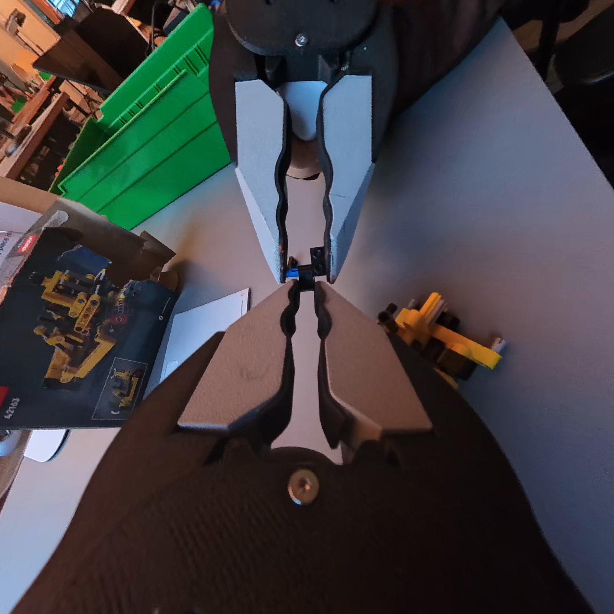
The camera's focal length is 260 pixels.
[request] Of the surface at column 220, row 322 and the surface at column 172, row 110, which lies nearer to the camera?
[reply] surface at column 220, row 322
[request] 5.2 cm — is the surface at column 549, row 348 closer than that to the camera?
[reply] no
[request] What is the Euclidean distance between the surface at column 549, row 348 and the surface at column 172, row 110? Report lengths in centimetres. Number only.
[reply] 39.5
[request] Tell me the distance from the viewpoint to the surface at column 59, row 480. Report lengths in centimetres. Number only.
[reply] 26.9
